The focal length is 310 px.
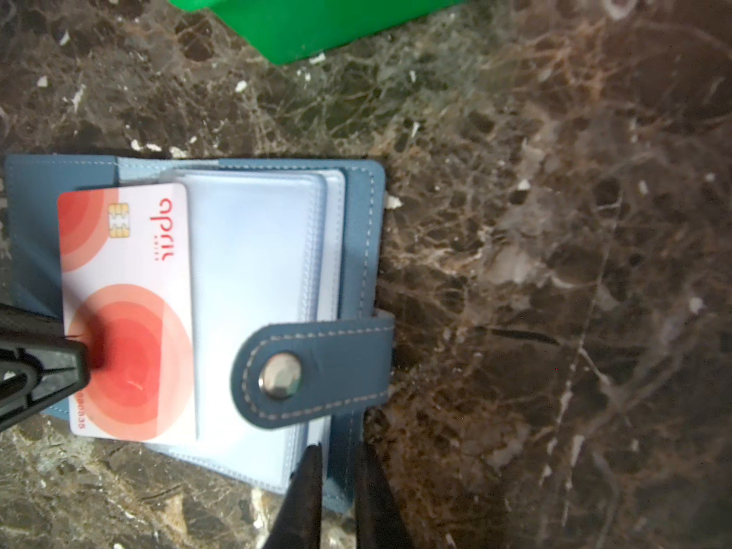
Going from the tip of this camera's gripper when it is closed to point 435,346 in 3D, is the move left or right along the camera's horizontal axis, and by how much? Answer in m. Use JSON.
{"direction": "right", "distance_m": 0.031}

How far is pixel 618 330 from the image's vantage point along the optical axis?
0.301 feet

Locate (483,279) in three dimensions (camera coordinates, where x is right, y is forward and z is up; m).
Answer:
(0.035, 0.097, -0.002)

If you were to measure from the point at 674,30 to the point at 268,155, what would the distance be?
115 millimetres

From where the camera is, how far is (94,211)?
0.105 meters

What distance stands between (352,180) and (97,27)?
127 millimetres

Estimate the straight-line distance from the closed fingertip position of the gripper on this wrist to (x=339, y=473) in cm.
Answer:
1.0

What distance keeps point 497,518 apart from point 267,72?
15.5cm

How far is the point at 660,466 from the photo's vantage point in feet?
0.296

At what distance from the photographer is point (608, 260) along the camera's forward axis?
0.302 feet

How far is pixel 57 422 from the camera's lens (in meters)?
0.124

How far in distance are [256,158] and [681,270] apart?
126 millimetres

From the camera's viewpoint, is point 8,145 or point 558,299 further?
point 8,145

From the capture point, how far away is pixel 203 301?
0.334ft

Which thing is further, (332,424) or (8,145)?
(8,145)

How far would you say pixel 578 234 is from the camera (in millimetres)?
93

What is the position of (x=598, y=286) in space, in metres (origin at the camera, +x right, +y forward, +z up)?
(0.063, 0.092, -0.003)

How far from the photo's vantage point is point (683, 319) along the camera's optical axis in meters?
0.089

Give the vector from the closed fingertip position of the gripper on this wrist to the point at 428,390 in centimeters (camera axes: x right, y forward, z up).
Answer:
(2.9, 0.6, 1.9)

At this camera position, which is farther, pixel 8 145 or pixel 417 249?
pixel 8 145

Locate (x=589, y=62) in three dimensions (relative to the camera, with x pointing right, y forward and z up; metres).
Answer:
(0.060, 0.091, 0.053)

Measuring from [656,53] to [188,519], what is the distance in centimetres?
20.6

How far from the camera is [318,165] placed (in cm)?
10.0

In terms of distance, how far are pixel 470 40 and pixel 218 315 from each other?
0.112 m

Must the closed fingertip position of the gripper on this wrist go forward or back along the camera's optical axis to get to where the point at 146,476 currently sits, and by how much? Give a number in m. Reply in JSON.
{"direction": "forward", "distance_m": 0.023}
